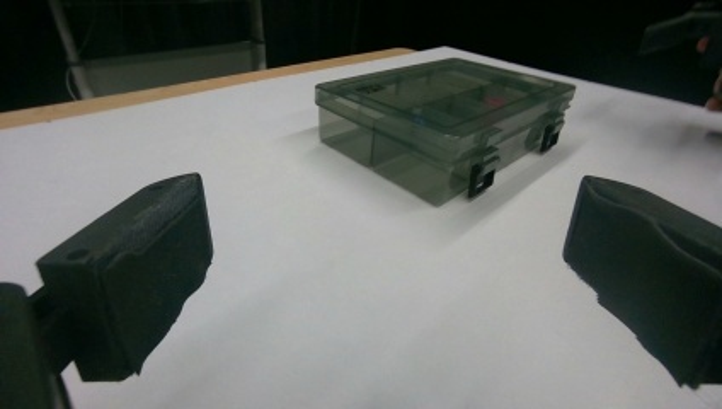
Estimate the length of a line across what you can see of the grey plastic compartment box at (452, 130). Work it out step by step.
Actual span ≈ 20.2 cm
Opposite edges: (340, 152), (566, 108)
Span in the image = √((566 - 340)² + (152 - 108)²) = 230 px
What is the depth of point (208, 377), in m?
0.14
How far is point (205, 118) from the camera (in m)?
0.34
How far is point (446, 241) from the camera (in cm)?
21.9
